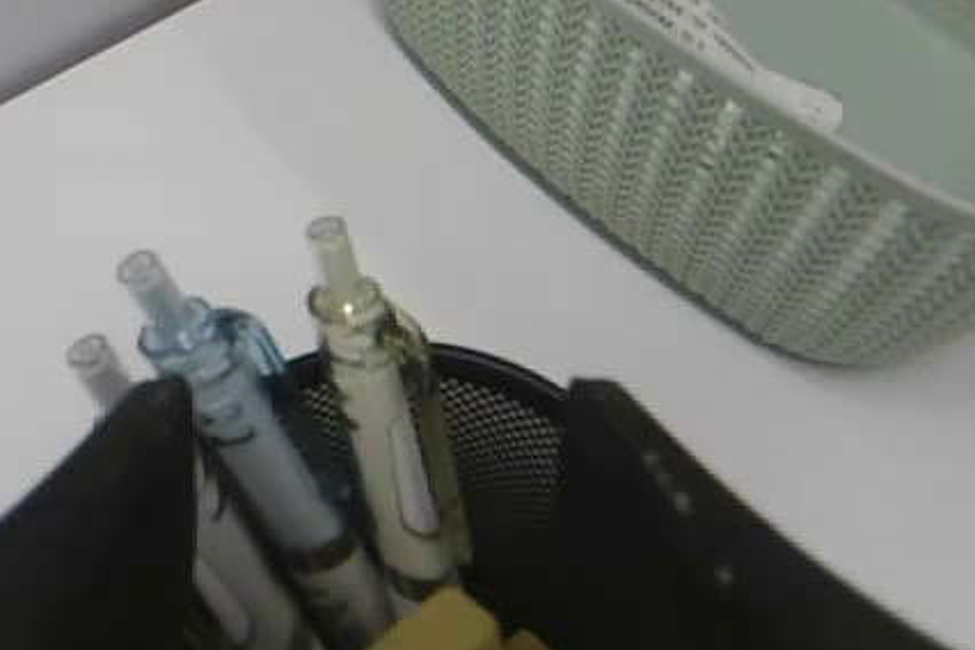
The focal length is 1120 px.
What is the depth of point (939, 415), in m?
0.266
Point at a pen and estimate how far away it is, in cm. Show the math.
Pixel: (376, 349)
Endpoints: (345, 421), (437, 394)
Size in pixels = √((437 − 345)² + (421 − 394)²) = 96 px
Actual size ≈ 1.4 cm
Depth = focal length × actual size ÷ size in pixels = 1120 × 1.4 ÷ 96 = 16.3 cm
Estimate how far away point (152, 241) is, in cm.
29.3
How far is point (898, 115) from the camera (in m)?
0.318
